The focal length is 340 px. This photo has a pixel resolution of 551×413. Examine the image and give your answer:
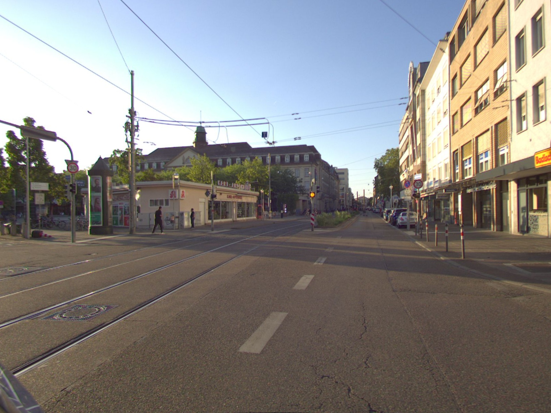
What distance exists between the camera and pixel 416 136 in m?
47.9

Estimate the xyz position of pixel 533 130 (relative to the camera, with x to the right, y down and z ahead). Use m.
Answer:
(11.70, -3.32, 15.48)

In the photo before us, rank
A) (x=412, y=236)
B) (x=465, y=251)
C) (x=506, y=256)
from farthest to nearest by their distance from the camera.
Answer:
1. (x=412, y=236)
2. (x=465, y=251)
3. (x=506, y=256)

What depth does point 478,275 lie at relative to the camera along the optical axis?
26.6 feet

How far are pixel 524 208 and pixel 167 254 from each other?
17011 mm

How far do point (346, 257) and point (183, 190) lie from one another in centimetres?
2220

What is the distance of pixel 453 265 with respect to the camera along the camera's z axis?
31.3 ft

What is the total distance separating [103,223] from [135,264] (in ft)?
52.3

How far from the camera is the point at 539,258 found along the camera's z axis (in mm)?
9713

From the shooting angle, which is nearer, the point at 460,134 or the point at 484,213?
the point at 484,213

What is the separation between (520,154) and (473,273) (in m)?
12.1

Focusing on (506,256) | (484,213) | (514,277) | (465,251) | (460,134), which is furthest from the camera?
(460,134)

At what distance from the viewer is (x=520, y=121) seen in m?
17.1

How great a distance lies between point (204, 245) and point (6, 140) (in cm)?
1921

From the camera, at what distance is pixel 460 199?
30.1 m

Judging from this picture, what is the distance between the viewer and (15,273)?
28.9 ft

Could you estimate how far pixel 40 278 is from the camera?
8.05m

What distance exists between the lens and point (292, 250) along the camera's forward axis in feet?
43.4

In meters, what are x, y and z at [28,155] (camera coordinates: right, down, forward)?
(-16.27, -3.29, 22.69)

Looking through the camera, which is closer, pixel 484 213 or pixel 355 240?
pixel 355 240

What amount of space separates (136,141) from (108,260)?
14444 mm

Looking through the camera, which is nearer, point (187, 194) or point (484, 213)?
point (484, 213)

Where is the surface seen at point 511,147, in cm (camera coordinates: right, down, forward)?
(1235, -300, 1786)
